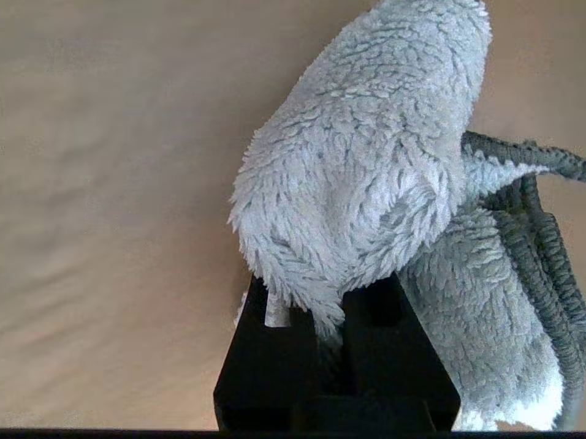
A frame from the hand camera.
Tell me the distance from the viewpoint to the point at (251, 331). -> 8.5 cm.
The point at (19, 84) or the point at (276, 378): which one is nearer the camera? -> The point at (276, 378) is the nearer one.
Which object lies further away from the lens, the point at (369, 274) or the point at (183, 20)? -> It's the point at (183, 20).
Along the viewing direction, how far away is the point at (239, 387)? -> Somewhere near 7.4 cm.
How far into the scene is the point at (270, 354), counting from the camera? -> I'd estimate 8.1 cm.
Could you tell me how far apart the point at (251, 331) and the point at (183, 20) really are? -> I'd say 11.2 cm.
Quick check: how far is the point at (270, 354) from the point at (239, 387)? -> About 1.0 cm apart.
